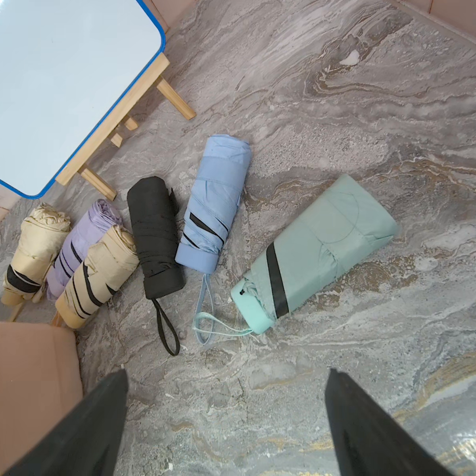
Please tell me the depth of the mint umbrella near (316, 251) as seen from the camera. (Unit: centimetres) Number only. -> 24.7
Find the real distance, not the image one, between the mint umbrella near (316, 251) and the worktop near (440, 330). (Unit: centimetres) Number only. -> 11.8
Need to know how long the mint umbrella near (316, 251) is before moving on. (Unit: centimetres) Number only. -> 16.3
